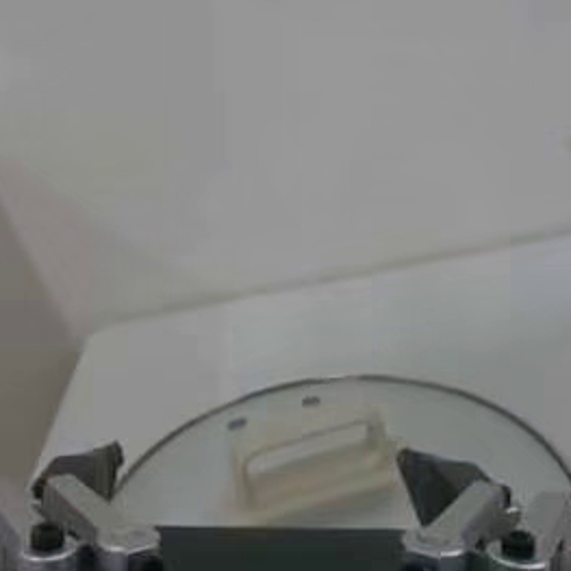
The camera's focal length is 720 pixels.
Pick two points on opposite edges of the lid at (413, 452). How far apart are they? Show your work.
True span ~ 25.9 cm
Edges: (153, 448), (557, 455)
Span in pixels = sqrt((557 - 153)**2 + (455 - 448)**2) = 404 px
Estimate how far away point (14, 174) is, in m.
0.653
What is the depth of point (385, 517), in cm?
40.1
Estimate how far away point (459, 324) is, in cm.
56.8
